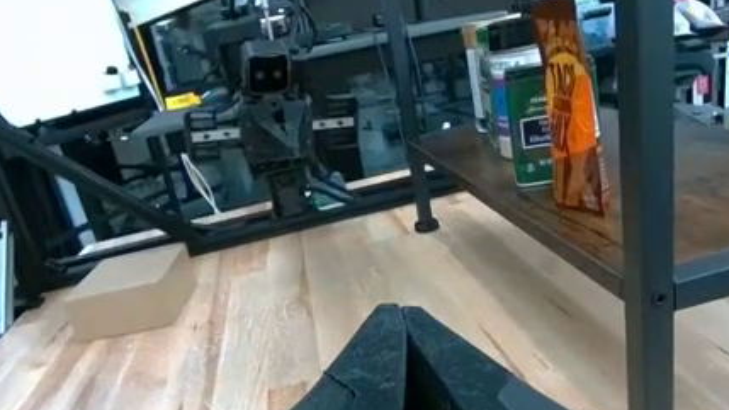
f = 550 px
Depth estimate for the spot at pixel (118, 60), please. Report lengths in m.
~3.244 meters.
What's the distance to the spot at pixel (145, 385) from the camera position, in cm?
~44.7 centimeters.
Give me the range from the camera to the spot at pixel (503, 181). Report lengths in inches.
~16.5 inches.
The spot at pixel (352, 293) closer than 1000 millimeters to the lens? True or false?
True.
